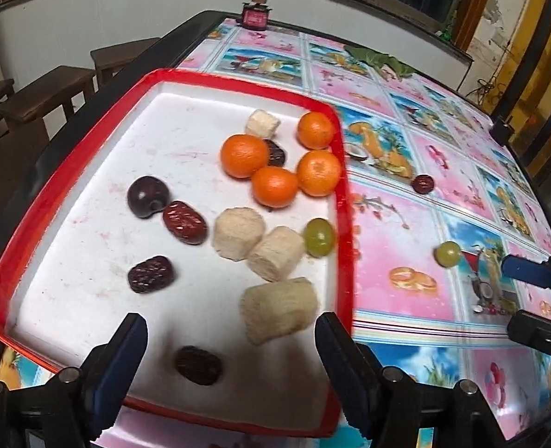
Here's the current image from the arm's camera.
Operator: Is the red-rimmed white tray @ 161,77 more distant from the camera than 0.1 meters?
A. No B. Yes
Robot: B
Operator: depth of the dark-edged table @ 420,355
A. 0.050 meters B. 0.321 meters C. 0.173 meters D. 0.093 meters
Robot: C
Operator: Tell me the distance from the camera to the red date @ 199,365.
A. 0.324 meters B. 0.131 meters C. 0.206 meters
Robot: B
